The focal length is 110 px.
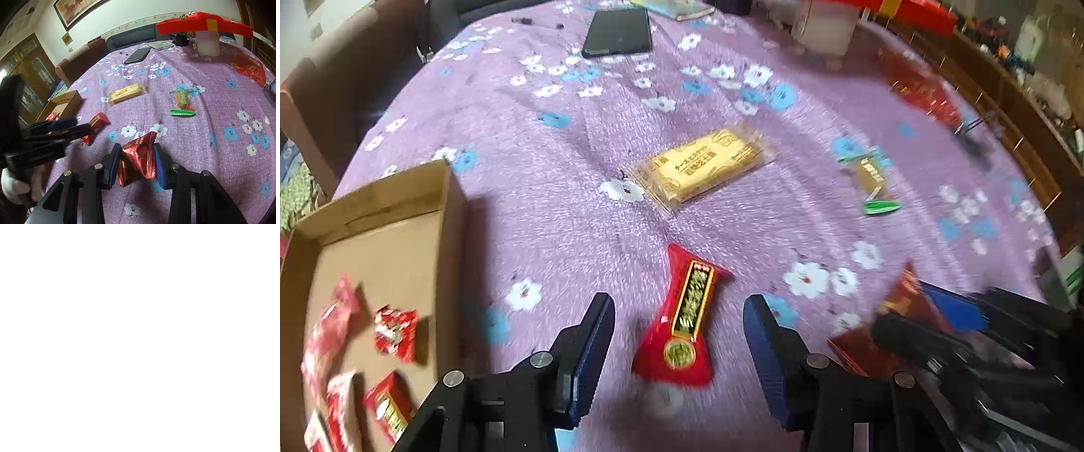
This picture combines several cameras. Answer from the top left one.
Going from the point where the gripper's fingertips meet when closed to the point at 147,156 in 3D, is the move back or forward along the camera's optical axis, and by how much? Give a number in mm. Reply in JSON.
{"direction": "back", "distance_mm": 22}

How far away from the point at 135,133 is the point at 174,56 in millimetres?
285

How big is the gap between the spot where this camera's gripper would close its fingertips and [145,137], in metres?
0.02

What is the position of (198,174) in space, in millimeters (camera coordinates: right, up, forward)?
(52, -47, 68)

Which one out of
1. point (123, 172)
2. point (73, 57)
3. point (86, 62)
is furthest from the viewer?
point (86, 62)

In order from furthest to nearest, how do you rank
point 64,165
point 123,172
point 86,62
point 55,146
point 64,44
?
point 64,44, point 86,62, point 64,165, point 123,172, point 55,146

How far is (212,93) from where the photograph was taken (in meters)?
0.15

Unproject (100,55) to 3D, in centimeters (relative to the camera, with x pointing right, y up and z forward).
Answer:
(-58.5, 103.1, 142.9)

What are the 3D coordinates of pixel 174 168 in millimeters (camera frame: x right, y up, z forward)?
(31, -41, 75)

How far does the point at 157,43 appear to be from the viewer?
412mm

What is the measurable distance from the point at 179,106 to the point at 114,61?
16.74 inches

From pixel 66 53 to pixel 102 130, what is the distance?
114.38 inches

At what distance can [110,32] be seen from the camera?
1.31m

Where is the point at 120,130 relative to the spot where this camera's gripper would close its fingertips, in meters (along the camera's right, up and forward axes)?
(-0.028, 0.017, 0.047)

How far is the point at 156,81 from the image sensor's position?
222 millimetres

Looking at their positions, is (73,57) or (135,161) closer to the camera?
(135,161)

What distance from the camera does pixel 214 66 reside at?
0.19 metres

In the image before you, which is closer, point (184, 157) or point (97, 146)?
point (184, 157)

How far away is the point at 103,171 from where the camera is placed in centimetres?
7.4

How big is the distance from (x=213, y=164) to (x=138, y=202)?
0.322 ft

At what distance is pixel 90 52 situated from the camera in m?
1.26

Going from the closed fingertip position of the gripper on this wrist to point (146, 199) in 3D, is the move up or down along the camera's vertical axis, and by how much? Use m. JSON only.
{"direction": "down", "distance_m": 0.058}

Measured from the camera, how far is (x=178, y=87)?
184mm

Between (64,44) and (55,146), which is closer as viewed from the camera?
(55,146)

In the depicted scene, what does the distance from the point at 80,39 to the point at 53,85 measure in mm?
1702

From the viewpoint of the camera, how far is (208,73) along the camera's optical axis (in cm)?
18.6

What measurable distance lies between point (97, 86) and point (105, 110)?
142 millimetres
